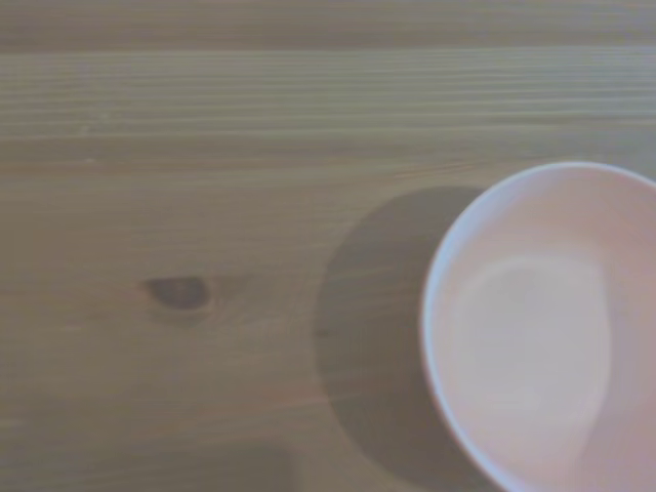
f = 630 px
- distance camera to the spot at pixel (x=48, y=397) (meters): 0.239
- distance camera to the spot at pixel (x=190, y=21) (meters): 0.292
- depth of the spot at pixel (x=480, y=320) (meters): 0.267
- measured depth of the bowl at (x=543, y=327) (meters): 0.270
- nearer to lens (the spot at pixel (x=233, y=395) / the spot at pixel (x=633, y=26)): spot at pixel (x=233, y=395)
- the spot at pixel (x=311, y=64) → the bowl at (x=543, y=327) length (meters): 0.158
- depth to the spot at pixel (x=281, y=182) (meters): 0.276
